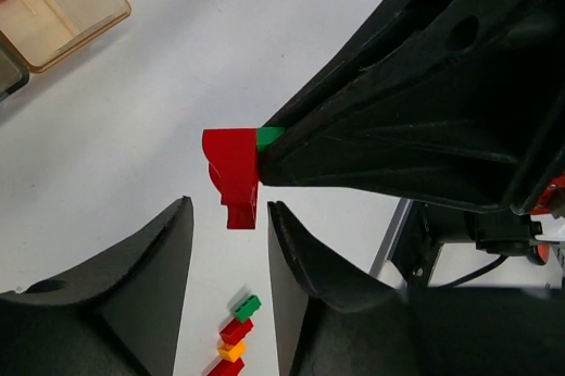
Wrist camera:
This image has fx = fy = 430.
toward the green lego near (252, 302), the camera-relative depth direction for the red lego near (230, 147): farther
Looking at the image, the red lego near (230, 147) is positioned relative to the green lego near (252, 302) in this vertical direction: up.
